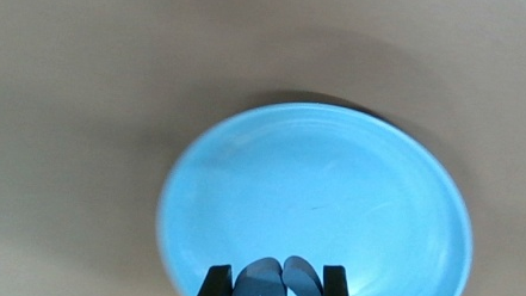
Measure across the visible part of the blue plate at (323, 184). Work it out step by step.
Real span ≈ 18.9 cm
Edges: (165, 187), (471, 240)
Span in the image = √((471 − 165)² + (240 − 187)²) = 311 px
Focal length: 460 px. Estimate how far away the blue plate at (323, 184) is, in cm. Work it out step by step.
Depth = focal length × real span / span in the image = 460 × 18.9 / 311 = 28.0 cm
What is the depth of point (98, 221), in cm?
33.5
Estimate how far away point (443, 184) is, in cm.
26.5
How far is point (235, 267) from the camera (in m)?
0.324
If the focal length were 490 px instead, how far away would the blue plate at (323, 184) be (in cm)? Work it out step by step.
Depth = focal length × real span / span in the image = 490 × 18.9 / 311 = 29.8 cm
